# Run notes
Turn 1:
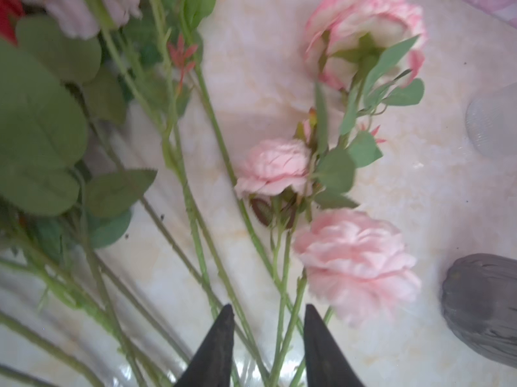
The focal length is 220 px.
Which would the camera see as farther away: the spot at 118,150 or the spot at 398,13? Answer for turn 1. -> The spot at 118,150
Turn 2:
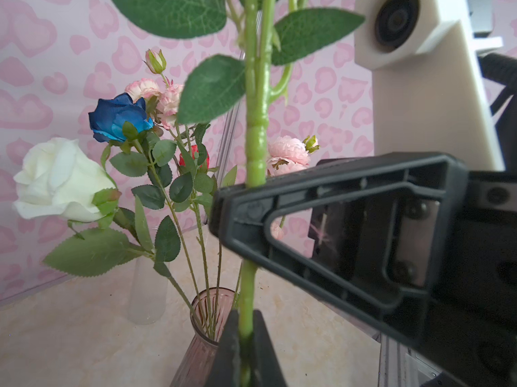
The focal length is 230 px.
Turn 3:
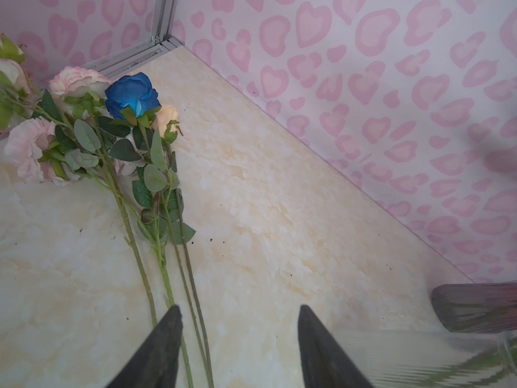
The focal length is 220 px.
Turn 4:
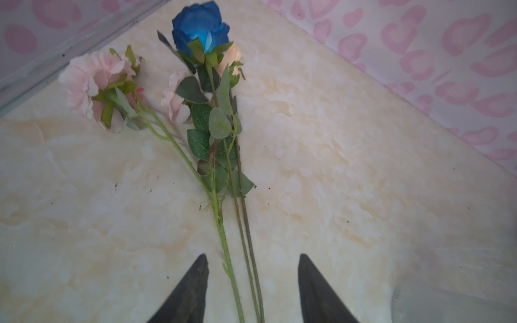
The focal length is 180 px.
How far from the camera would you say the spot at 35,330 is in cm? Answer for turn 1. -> 16.3 centimeters
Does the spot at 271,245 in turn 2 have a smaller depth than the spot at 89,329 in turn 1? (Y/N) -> Y
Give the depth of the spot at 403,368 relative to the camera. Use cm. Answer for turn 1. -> 22.5 centimeters
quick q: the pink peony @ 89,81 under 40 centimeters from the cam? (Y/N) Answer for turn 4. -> Y
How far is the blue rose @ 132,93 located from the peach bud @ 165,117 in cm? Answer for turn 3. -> 6.9 centimeters
